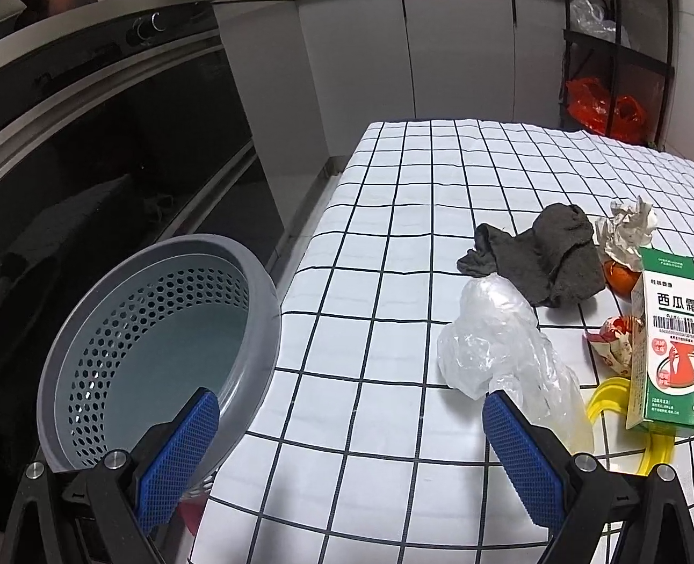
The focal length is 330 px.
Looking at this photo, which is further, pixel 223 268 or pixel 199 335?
pixel 199 335

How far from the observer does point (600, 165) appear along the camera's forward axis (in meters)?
0.336

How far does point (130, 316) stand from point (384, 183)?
1.093ft

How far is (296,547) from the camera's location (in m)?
0.127

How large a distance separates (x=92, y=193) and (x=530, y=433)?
1.640 feet

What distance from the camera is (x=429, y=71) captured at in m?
0.915

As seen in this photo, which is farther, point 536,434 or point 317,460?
point 317,460

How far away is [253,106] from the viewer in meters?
0.698

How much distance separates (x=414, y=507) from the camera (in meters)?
0.135

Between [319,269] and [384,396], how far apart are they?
122 millimetres

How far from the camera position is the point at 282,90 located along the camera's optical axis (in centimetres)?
82.8

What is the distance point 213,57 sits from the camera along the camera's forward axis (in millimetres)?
523

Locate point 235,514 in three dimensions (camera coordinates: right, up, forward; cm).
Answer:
(-6.3, -12.8, 14.1)

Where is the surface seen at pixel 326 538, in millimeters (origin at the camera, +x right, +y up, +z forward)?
(-11, -129, 129)

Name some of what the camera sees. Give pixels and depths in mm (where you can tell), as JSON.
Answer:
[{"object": "clear plastic bag", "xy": [501, 354]}, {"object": "grey cloth", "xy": [544, 257], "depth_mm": 212}, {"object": "checked tablecloth", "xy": [378, 262], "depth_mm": 265}, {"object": "grey perforated bin", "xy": [158, 348], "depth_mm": 351}, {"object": "red wrapper", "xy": [617, 343], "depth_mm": 141}, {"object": "green-and-white carton", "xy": [673, 348]}]

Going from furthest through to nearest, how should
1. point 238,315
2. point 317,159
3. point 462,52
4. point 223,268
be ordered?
1. point 317,159
2. point 462,52
3. point 238,315
4. point 223,268

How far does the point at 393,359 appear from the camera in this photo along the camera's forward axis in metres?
0.201

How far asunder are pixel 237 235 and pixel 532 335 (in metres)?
0.655
